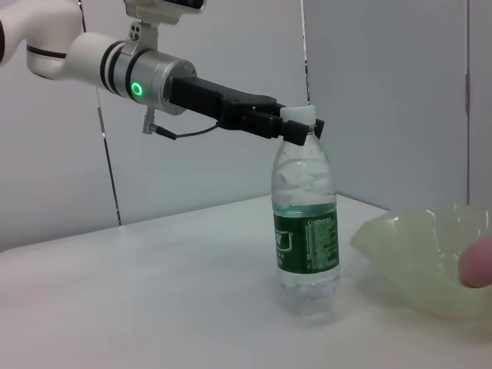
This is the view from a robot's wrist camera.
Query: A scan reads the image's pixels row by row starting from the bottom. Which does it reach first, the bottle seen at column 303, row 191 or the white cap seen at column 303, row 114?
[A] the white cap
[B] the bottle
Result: [B] the bottle
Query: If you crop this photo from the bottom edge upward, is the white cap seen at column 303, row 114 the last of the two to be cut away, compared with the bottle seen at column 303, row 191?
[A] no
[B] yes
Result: [B] yes
